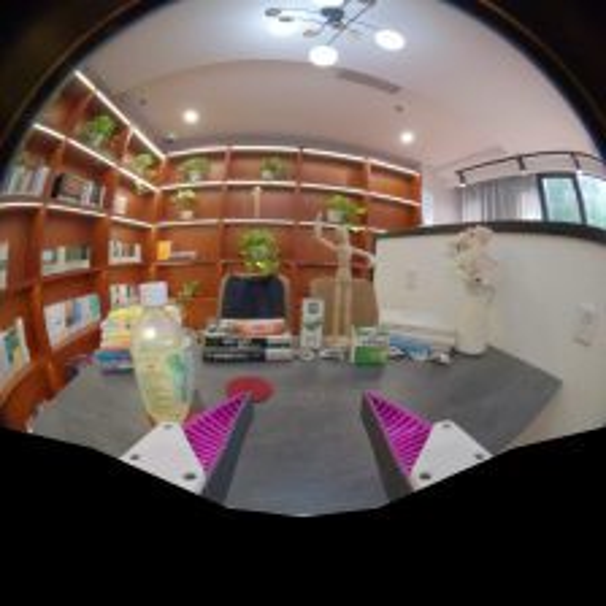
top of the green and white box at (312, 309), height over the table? Measured up from the table, the highest point of the green and white box at (312, 309) is at 0.129 meters.
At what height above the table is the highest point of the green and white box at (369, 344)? The top of the green and white box at (369, 344) is 0.079 meters above the table.
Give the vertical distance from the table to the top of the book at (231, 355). The top of the book at (231, 355) is 0.025 meters above the table.
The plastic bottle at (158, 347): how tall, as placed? In this pose, the height of the plastic bottle at (158, 347) is 0.209 meters.
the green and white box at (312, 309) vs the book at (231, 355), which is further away Of the green and white box at (312, 309) and the book at (231, 355), the one sitting further away is the green and white box.
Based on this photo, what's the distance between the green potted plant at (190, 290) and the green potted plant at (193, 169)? The straight-line distance between the green potted plant at (190, 290) and the green potted plant at (193, 169) is 1.359 meters.
